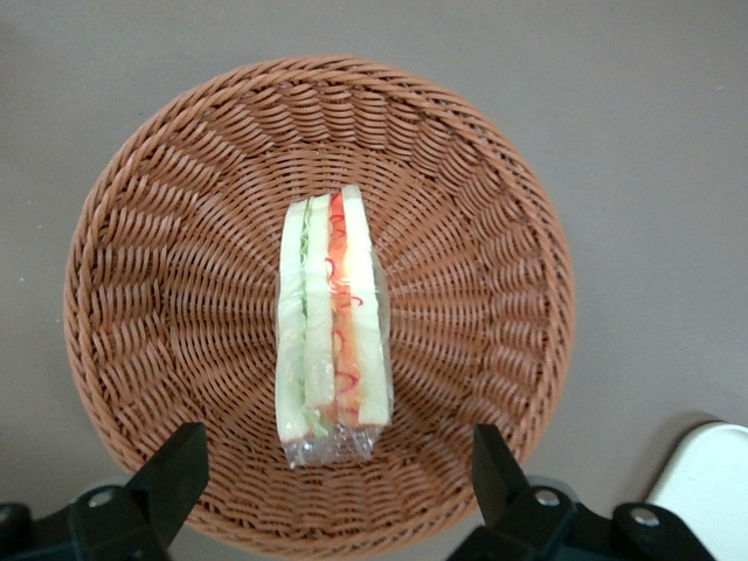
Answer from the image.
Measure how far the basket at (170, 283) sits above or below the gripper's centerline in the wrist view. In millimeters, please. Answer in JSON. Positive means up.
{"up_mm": 31}

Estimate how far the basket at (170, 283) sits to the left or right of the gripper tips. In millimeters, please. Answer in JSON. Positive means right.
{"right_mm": -124}

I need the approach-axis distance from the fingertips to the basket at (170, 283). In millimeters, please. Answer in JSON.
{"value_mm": 143}

